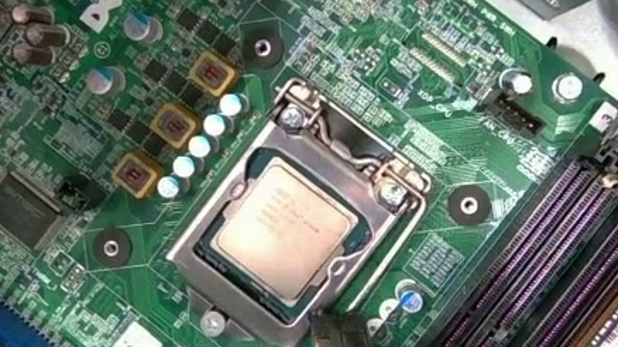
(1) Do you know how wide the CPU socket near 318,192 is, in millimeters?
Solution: Roughly 53 millimeters.
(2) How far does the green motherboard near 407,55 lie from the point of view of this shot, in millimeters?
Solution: Roughly 163 millimeters.
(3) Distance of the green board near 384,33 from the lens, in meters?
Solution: Roughly 0.164 meters.
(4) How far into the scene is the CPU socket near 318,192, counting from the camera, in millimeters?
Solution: Roughly 159 millimeters.
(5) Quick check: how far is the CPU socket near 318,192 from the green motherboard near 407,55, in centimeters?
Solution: Roughly 4.7 centimeters.
